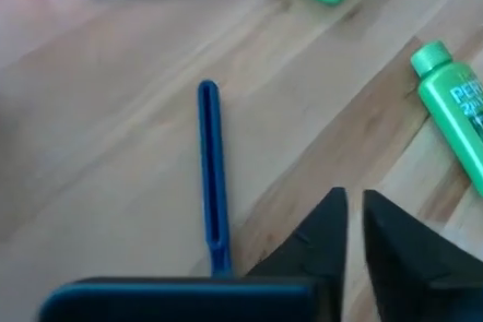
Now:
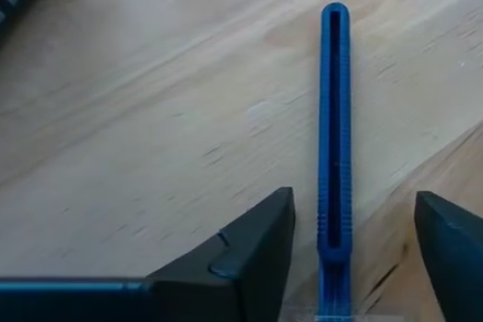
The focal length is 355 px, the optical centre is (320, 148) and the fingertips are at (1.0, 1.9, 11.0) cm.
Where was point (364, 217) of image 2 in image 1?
[241, 223]
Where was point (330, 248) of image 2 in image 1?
[213, 241]
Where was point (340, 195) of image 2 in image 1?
[218, 209]
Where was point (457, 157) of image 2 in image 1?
[298, 170]
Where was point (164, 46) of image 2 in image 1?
[75, 136]
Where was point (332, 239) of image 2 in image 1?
[214, 236]
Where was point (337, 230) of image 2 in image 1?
[216, 230]
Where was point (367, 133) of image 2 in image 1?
[235, 168]
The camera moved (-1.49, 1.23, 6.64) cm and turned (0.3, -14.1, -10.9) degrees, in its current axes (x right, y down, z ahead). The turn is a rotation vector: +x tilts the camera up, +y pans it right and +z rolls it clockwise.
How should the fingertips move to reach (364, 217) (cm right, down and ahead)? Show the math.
Match in image 1: (241, 223)
Lens distortion: small
With the camera's turn undone = (241, 223) rotated by (-0.3, 14.1, 10.9) degrees = (317, 215)
Disparity in x = 317 − 364 = -47 px
Pixels from centre = 317 − 320 = -3 px
Depth = (focal length × move right − pixels from centre × move ahead) ÷ disparity = (355 × (-1.49) − (-3) × 6.64) ÷ (-47) = (-528.95 − (-19.92)) ÷ (-47) = -509.03 ÷ (-47) = 10.8 cm
Right of the camera = (x − centre x) × depth ÷ focal length = (364 − 320) × 10.8 ÷ 355 = 1.3 cm
Down from the camera = (y − centre y) × depth ÷ focal length = (217 − 148) × 10.8 ÷ 355 = 2.1 cm
From the fingertips = (right, down, depth) − fingertips = (1.3, 2.1, 10.8) − (1.0, 1.9, 11.0) = (0.3, 0.2, -0.2) cm
Would closing now pinch that exact spot? yes
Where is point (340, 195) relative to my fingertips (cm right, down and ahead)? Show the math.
Match in image 1: (218, 209)
Lens distortion: small
With the camera's turn undone = (218, 209) rotated by (-0.3, 14.1, 10.9) degrees = (298, 197)
Disparity in x = 298 − 340 = -42 px
Pixels from centre = 298 − 320 = -22 px
Depth = (focal length × move right − pixels from centre × move ahead) ÷ disparity = (355 × (-1.49) − (-22) × 6.64) ÷ (-42) = (-528.95 − (-146.08)) ÷ (-42) = -382.87 ÷ (-42) = 9.1 cm
Right of the camera = (x − centre x) × depth ÷ focal length = (340 − 320) × 9.1 ÷ 355 = 0.5 cm
Down from the camera = (y − centre y) × depth ÷ focal length = (195 − 148) × 9.1 ÷ 355 = 1.2 cm
From the fingertips = (right, down, depth) − fingertips = (0.5, 1.2, 9.1) − (1.0, 1.9, 11.0) = (-0.5, -0.7, -1.9) cm
Would closing now pinch that exact spot? maybe
